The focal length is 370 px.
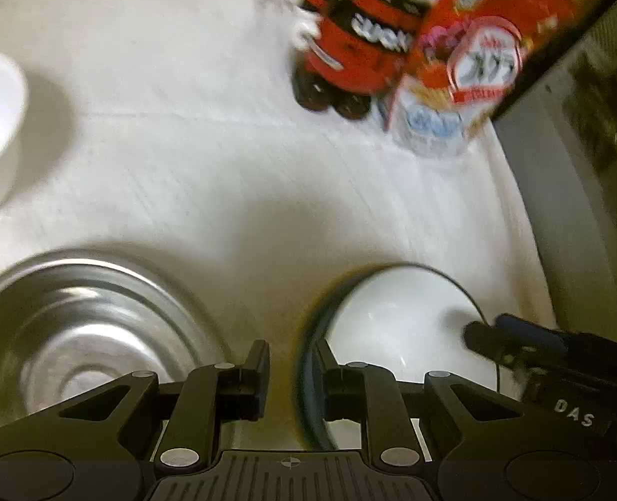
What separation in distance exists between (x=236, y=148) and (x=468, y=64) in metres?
0.233

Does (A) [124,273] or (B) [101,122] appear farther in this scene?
(B) [101,122]

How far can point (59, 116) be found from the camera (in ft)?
0.855

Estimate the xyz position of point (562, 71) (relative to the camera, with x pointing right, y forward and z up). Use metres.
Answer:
(0.315, 0.345, 0.221)

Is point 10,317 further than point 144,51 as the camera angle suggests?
No

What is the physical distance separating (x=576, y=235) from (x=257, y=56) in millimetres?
397

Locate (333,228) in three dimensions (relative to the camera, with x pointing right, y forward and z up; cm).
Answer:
(2.2, 32.8, 1.9)

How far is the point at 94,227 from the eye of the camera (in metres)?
0.247

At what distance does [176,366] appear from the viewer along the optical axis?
21.7 cm

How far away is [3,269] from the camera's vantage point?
20.5cm

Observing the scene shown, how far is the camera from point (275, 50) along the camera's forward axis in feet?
1.207

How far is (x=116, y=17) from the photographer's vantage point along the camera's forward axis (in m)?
0.269

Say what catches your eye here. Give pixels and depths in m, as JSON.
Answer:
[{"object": "white cloth", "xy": [198, 169], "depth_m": 0.299}, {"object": "steel bowl", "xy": [73, 354], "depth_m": 0.201}, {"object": "dark-rimmed white ceramic bowl", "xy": [398, 324], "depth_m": 0.211}]

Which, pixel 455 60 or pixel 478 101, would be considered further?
pixel 478 101

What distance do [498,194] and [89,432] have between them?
476 millimetres

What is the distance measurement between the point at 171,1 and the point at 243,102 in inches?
5.22

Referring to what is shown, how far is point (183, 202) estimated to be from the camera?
283 mm

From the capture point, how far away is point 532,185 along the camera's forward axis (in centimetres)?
39.7
